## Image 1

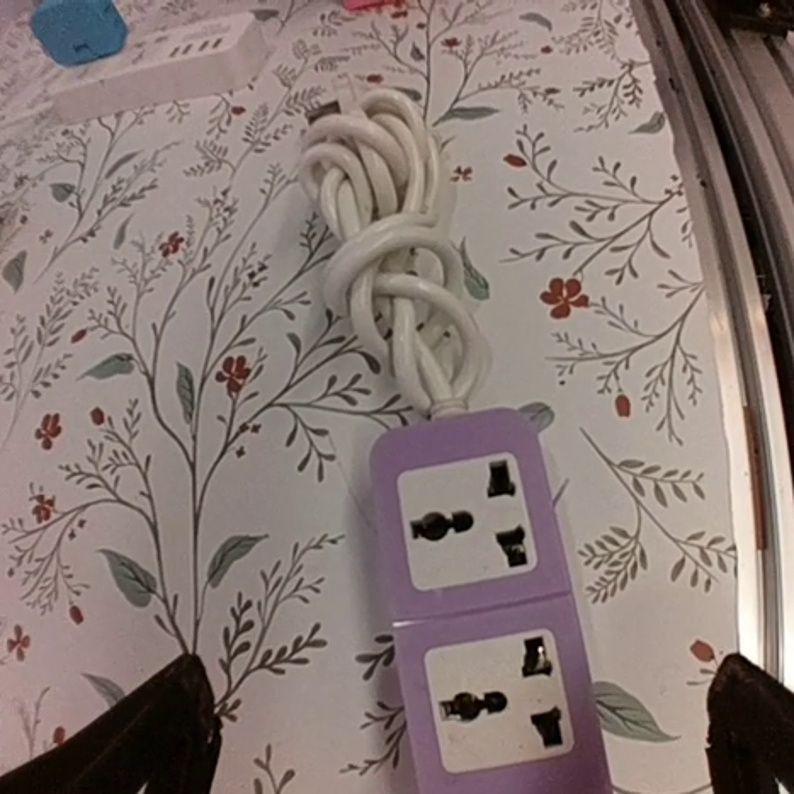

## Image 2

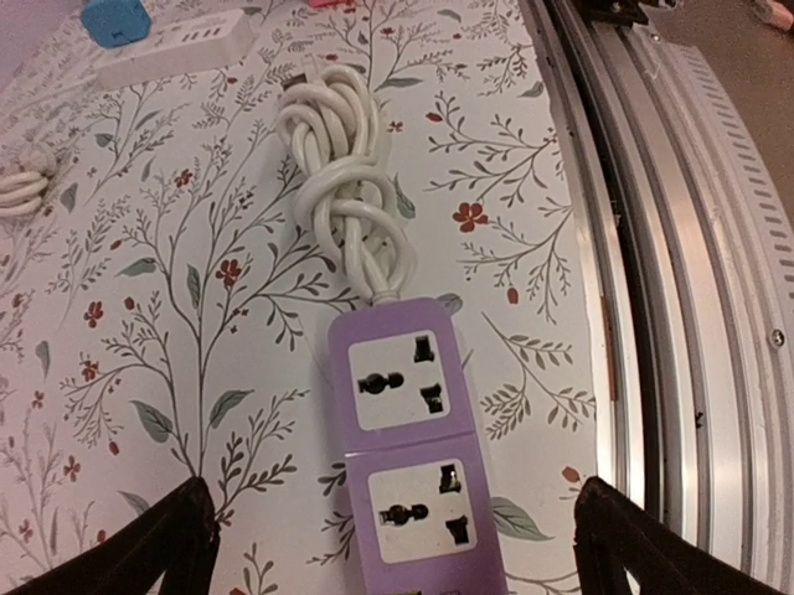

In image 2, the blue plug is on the left.
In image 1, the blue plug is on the left.
